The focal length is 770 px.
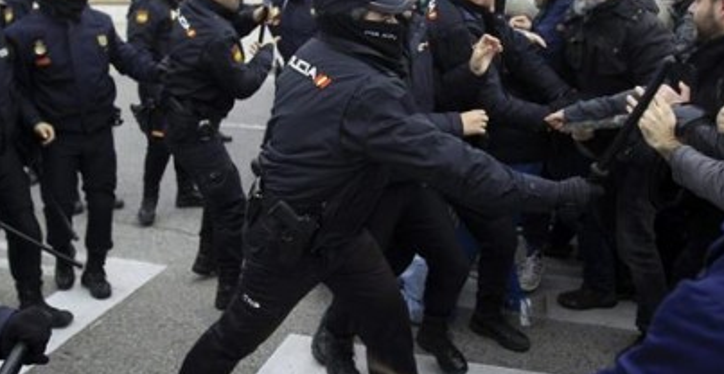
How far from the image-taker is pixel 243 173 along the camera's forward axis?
7402mm

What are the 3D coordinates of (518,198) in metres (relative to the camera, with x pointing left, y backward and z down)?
(-0.60, -2.94, 0.04)

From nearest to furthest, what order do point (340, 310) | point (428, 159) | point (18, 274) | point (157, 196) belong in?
point (428, 159) < point (340, 310) < point (18, 274) < point (157, 196)

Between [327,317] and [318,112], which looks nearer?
[318,112]

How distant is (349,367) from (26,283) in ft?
6.58

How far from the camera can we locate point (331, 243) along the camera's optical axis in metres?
2.99

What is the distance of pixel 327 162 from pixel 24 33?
2.77 m

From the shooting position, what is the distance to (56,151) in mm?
4810

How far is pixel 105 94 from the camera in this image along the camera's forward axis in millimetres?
4875

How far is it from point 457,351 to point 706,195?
166cm

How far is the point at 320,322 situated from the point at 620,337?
66.6 inches

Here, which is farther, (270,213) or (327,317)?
(327,317)

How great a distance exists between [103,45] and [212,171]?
112cm

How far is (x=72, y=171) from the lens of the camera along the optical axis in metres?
4.92

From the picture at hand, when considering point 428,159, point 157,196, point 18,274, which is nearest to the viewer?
point 428,159

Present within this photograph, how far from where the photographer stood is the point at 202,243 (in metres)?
5.21

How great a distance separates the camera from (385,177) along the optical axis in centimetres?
302

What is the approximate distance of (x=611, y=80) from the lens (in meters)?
4.15

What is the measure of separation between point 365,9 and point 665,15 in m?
3.43

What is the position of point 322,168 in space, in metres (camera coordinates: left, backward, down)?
(0.15, -2.87, -0.07)

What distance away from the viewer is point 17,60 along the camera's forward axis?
15.5 ft

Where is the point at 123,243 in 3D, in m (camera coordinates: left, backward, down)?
(1.79, -5.82, 0.42)

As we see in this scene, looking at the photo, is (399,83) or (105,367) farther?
(105,367)
